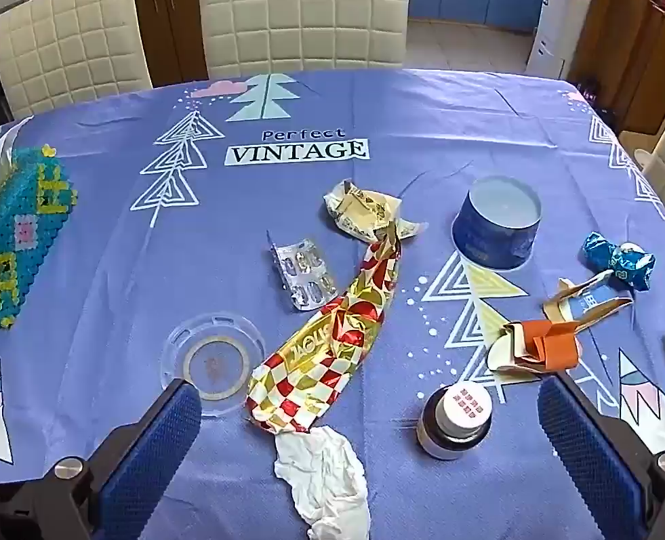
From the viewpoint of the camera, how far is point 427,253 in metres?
0.379

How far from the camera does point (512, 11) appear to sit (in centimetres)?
251.4

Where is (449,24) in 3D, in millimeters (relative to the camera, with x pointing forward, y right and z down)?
(2671, 848, -1859)

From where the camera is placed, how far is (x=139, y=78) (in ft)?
2.477

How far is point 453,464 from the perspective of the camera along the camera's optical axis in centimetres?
26.4

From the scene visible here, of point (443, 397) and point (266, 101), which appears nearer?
point (443, 397)

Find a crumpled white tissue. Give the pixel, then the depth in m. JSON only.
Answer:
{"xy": [329, 491], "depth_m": 0.247}

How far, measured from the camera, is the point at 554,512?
23.2cm

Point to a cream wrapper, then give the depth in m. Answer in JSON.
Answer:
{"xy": [363, 210], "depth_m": 0.386}

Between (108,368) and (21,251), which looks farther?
(21,251)

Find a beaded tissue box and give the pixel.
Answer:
(4,234)

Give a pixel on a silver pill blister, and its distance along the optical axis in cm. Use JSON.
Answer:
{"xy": [306, 274], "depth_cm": 36.6}

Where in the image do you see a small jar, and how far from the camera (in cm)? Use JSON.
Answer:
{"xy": [455, 413], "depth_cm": 22.1}

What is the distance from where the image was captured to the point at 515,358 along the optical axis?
0.990 ft

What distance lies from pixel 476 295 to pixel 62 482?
0.338 m

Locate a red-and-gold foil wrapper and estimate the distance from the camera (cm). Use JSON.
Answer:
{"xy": [329, 342], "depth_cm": 31.0}

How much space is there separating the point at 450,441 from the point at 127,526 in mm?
208

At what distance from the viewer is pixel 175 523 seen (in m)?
0.241

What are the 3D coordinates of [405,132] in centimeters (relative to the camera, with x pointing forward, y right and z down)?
(49.3, 8.9, -17.1)

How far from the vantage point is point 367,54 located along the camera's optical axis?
71.7 cm

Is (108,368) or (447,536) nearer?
(447,536)

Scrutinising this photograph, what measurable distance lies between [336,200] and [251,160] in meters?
0.143

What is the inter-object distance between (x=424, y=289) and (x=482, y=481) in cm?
16.9
